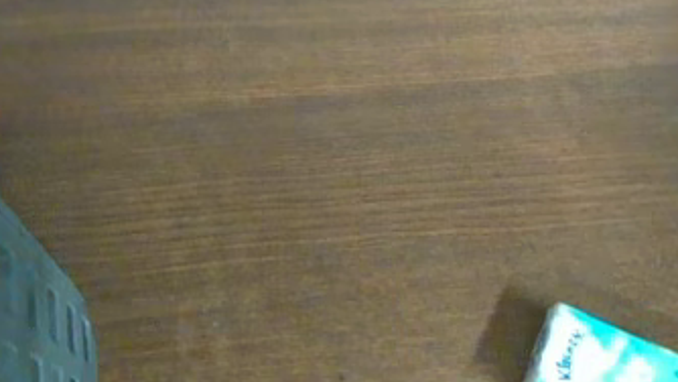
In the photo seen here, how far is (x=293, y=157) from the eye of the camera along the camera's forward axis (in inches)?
16.02

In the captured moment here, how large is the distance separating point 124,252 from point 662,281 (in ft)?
1.017

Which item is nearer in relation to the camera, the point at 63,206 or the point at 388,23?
the point at 63,206

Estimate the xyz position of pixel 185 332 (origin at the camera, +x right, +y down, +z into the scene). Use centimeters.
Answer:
(-8.3, 7.7, 36.6)

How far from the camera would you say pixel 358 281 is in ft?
1.226

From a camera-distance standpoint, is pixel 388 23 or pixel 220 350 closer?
pixel 220 350

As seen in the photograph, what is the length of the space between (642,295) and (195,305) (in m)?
0.253

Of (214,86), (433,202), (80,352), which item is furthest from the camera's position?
(214,86)

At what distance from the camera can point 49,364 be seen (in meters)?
0.286

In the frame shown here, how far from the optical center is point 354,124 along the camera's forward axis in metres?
0.415

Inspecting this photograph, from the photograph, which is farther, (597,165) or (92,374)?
(597,165)

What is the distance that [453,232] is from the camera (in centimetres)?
38.2

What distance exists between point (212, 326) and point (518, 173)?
0.200 meters

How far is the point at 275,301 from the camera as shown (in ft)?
1.217

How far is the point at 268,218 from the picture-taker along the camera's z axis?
0.391 meters

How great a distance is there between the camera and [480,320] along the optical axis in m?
0.361

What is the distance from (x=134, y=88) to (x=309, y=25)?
11.9 cm

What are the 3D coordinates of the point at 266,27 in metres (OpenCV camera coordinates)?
(-0.046, -0.108, 0.447)

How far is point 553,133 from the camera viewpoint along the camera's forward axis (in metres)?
0.407

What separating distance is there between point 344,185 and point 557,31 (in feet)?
0.598

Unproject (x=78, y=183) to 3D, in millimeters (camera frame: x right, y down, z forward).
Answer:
(-154, -4, 406)

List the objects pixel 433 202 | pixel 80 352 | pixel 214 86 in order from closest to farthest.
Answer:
1. pixel 80 352
2. pixel 433 202
3. pixel 214 86

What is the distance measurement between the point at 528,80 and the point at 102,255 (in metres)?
0.282
